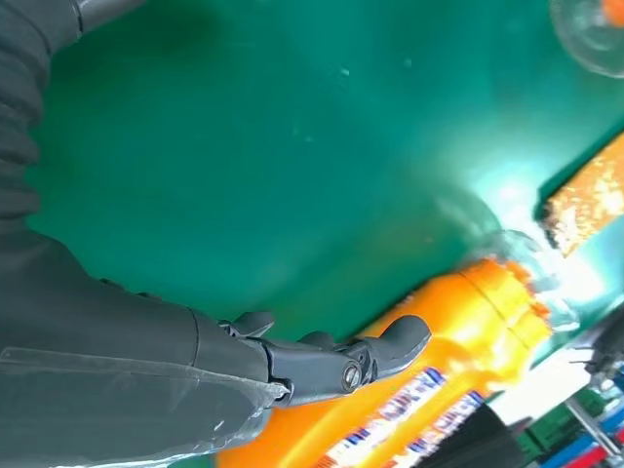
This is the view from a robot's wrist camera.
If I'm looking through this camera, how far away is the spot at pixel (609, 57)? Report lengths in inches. 9.6 in
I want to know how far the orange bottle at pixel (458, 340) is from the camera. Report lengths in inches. 11.5 in
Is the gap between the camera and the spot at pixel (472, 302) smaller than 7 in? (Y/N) N
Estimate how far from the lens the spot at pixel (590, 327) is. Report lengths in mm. 662 mm
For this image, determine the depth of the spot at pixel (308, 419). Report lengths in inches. 11.7 in
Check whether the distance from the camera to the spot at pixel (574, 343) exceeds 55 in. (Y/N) N
